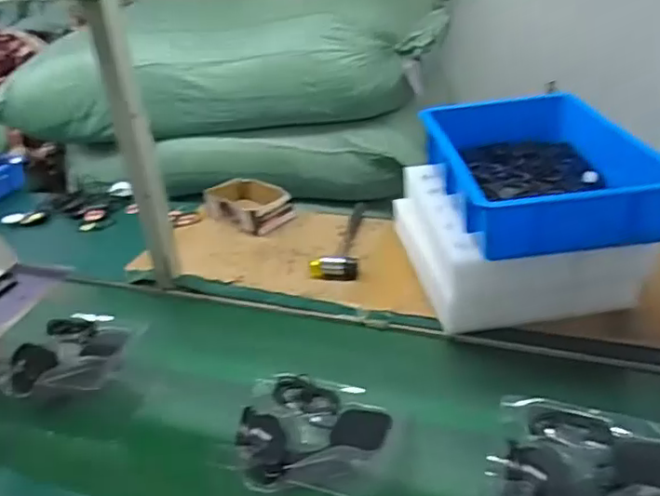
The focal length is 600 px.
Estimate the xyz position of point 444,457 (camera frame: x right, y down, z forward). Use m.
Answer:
(0.129, 0.236, 0.679)

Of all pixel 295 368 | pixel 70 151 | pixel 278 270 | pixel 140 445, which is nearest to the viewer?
pixel 140 445

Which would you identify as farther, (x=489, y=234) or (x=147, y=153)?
(x=147, y=153)

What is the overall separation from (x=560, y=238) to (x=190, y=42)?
1.54 m

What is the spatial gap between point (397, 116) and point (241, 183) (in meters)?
0.69

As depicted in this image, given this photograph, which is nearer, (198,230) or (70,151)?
(198,230)

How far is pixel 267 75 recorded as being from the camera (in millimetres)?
1942

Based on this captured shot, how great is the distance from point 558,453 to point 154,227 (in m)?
0.71

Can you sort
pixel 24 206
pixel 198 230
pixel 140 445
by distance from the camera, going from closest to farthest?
pixel 140 445 < pixel 198 230 < pixel 24 206

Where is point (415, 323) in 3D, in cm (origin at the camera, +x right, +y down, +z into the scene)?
(13.1, 11.6, 92.6)

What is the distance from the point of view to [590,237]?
2.666ft

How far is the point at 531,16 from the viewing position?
2356 millimetres

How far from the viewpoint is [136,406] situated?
0.80 metres

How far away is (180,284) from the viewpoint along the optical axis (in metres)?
1.06

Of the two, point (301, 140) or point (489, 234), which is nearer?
point (489, 234)

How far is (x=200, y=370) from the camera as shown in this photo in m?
0.85

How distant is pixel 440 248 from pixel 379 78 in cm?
103.8

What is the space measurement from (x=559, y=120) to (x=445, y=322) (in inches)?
18.59

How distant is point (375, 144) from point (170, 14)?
0.78 metres

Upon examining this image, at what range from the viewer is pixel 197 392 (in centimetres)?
83.3

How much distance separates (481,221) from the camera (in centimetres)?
79.2

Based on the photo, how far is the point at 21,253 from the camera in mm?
1329

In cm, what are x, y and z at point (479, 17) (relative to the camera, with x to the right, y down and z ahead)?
(60.5, -93.3, 248.4)
